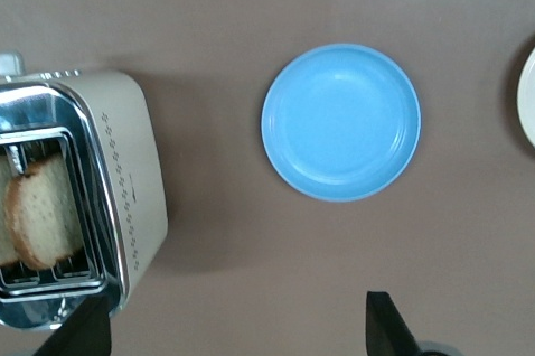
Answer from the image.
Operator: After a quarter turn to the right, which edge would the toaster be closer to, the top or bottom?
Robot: Top.
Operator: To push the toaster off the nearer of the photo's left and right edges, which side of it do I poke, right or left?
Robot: Right.
